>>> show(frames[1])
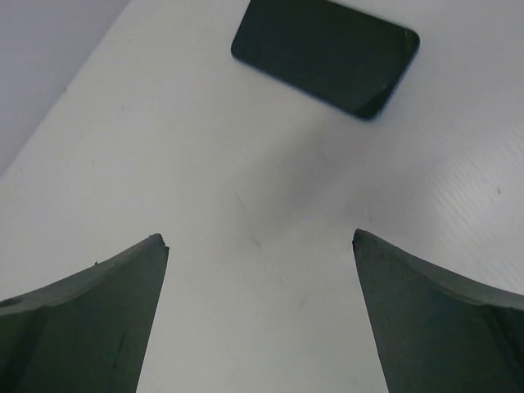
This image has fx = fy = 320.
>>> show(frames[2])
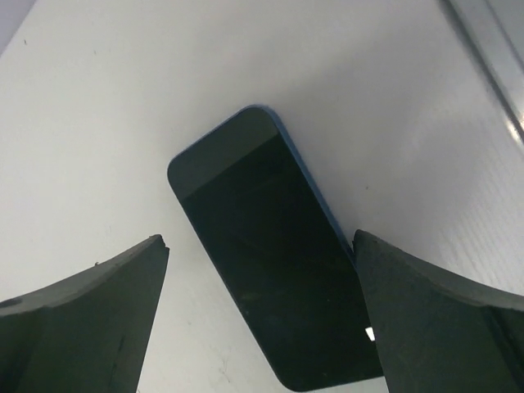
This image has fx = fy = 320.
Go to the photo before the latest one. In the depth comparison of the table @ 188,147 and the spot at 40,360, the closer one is the spot at 40,360.
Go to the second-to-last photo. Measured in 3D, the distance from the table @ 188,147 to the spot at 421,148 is 21 centimetres.
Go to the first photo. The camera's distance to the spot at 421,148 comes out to 24 centimetres.
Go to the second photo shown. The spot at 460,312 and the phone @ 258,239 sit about 11 centimetres from each other.
